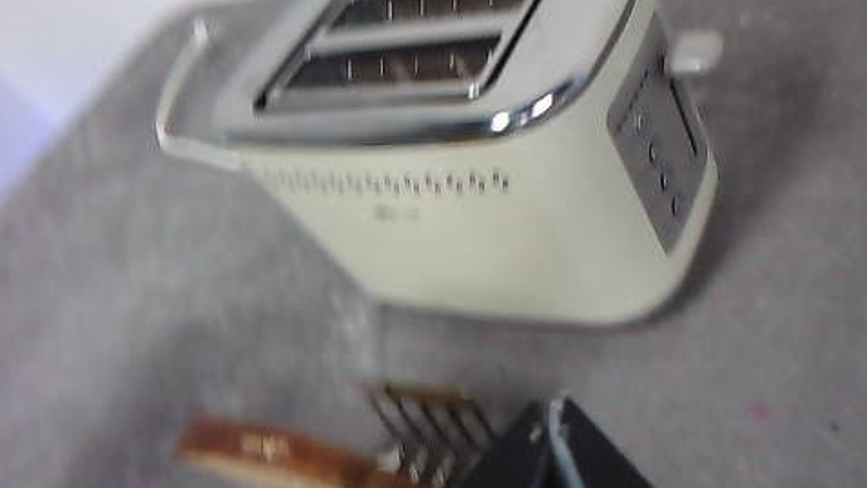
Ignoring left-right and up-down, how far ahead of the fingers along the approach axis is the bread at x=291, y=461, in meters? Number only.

0.181

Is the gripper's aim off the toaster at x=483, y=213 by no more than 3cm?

No.

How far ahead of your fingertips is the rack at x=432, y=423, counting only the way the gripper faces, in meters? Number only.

0.306

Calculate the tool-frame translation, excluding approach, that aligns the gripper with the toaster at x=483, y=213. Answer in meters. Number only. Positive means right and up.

-0.034, -0.052

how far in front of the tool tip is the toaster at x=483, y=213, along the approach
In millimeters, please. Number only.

287

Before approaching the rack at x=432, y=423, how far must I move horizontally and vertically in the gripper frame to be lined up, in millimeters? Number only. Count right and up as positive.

-69, -187

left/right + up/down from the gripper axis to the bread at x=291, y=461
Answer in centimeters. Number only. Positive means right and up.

-10.7, -12.6

